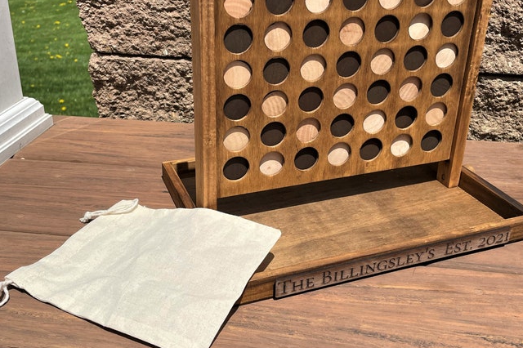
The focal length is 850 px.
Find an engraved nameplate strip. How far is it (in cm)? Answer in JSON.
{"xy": [387, 262], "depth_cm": 101.8}
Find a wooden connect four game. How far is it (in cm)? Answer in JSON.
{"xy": [342, 115], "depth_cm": 108.9}
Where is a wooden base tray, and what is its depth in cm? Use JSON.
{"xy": [365, 225], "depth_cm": 109.4}
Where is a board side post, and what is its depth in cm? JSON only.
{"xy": [204, 84], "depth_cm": 97.9}
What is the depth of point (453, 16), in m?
1.085
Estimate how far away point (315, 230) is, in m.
1.079
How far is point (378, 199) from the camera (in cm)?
115.8
